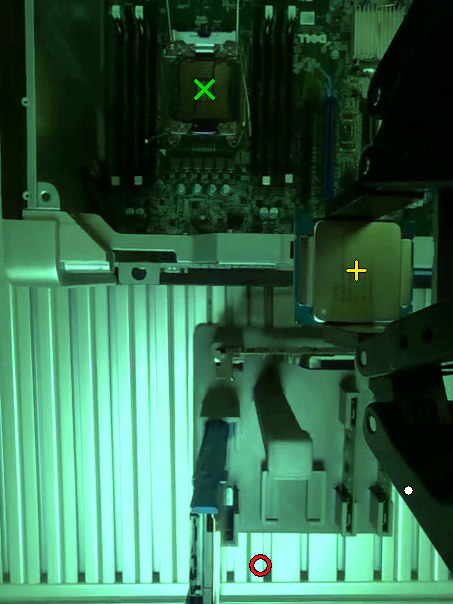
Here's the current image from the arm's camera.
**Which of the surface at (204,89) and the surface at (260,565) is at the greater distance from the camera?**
The surface at (260,565).

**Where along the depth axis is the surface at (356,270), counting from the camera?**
5.5 inches.

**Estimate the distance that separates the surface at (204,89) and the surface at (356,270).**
11.3 inches.

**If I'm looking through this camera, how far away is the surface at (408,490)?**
3.1 inches.

